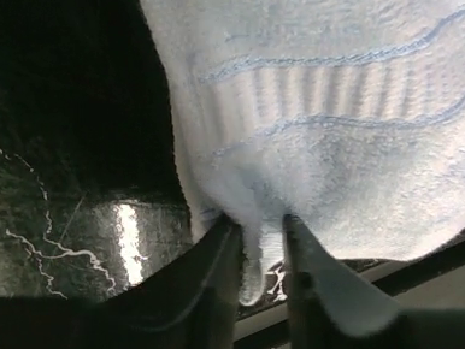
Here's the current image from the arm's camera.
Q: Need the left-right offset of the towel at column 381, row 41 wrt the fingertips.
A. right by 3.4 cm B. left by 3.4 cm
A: A. right by 3.4 cm
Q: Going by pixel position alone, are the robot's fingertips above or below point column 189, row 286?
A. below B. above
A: B. above
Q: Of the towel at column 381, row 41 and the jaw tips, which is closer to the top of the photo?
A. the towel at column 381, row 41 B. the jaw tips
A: A. the towel at column 381, row 41
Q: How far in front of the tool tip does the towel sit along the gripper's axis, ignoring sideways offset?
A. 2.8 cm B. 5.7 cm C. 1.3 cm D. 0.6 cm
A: A. 2.8 cm
